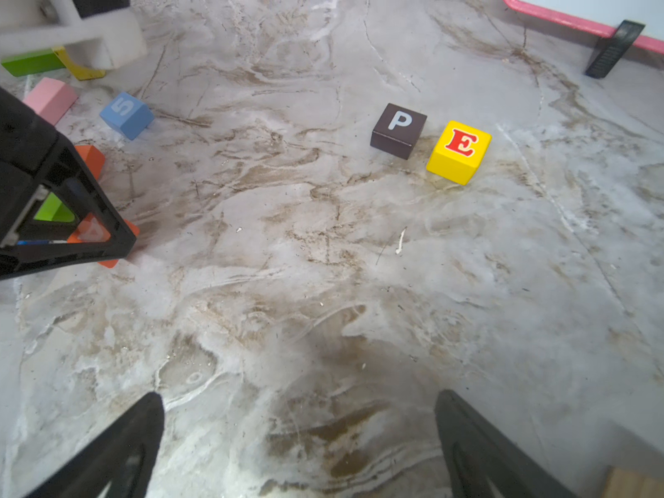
[request] In 3D, how far are the fingertips from the yellow block near (x=460, y=151) (mm)?
[reply] About 173 mm.
[request] In 3D, how far are the fingertips from the long green block near (x=33, y=63) (mm)?
[reply] About 399 mm.
